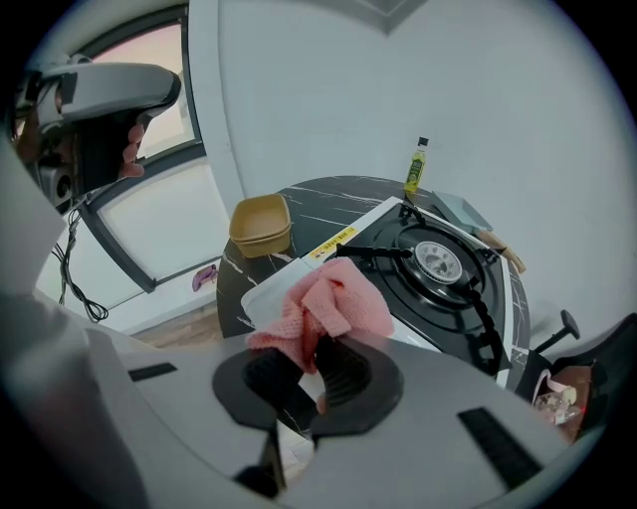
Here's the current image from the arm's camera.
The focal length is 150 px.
Relative to the camera, the pink cloth located at (327, 303) sits at a depth of 9.6 cm.
Looking at point (338, 161) and point (257, 342), the camera sits closer to point (257, 342).
Measured from the camera, point (440, 321) is 10.9 cm away.
The estimated depth of point (442, 274) from the camera is 14.8 cm.
